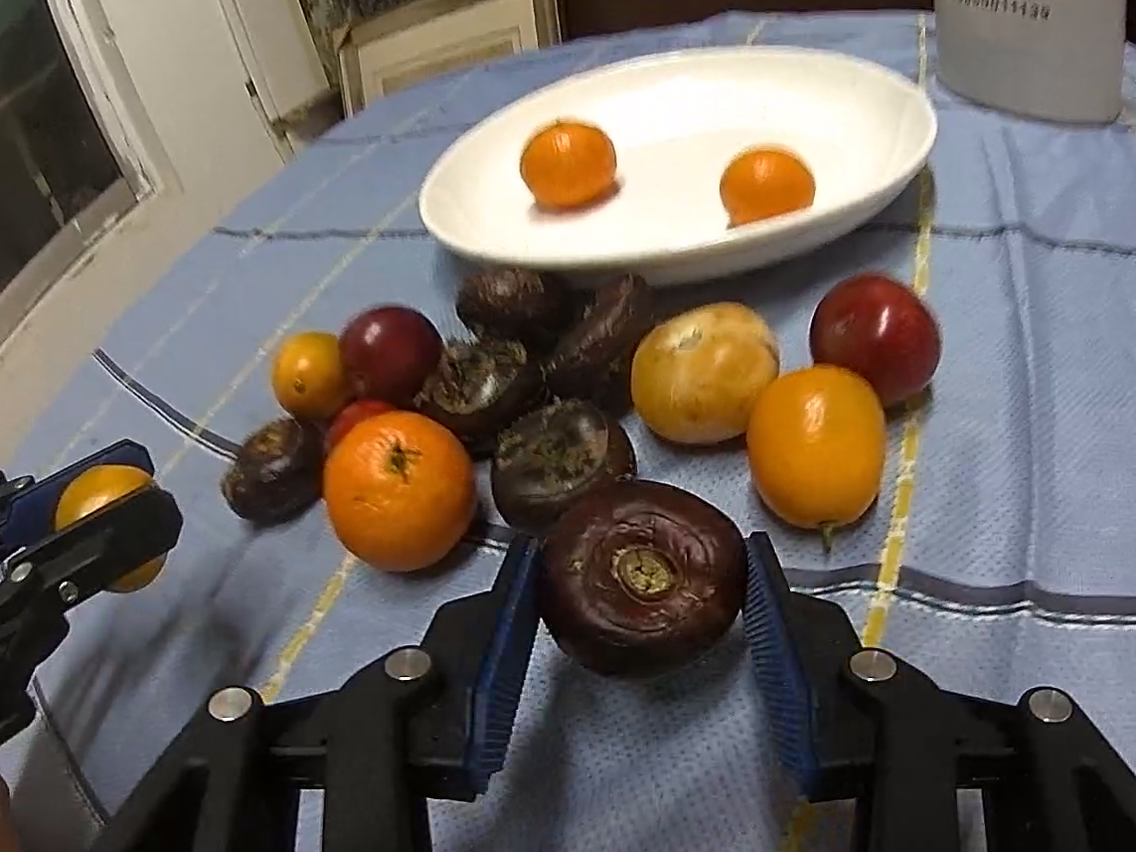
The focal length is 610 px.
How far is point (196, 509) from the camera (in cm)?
21.2
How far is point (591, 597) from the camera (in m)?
0.11
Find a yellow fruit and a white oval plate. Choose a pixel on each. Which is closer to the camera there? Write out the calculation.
Yellow fruit: at (702, 366), depth ≈ 16.2 cm
White oval plate: at (675, 114), depth ≈ 35.3 cm
Comparison: 16.2 < 35.3
Closer: yellow fruit
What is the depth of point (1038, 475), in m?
0.14
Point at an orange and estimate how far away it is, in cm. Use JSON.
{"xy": [399, 478], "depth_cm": 15.1}
